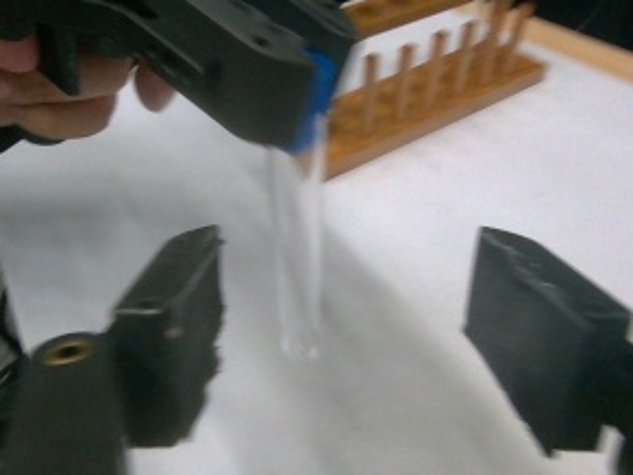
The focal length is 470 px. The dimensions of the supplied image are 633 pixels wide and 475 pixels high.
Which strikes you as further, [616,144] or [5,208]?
[616,144]

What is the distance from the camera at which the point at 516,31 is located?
1.236 feet

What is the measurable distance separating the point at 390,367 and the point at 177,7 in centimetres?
18.9

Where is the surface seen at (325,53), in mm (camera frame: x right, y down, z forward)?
(2, -42, 109)

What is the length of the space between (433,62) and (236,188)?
0.167 metres

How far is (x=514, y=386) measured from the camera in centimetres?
8.7

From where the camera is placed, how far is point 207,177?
340mm

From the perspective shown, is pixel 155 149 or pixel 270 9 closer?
pixel 270 9

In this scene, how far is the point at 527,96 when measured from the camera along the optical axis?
0.406 meters

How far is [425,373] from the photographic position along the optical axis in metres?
0.233

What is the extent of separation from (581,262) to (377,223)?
0.121 metres

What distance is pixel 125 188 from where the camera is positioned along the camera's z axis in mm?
334

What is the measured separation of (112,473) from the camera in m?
0.048

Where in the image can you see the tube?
(296, 247)

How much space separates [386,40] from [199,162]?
0.825 ft

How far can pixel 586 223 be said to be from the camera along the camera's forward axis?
303 mm

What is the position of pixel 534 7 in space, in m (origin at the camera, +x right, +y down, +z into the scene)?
(0.647, -0.684, 1.424)

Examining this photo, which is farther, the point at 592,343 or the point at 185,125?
the point at 185,125
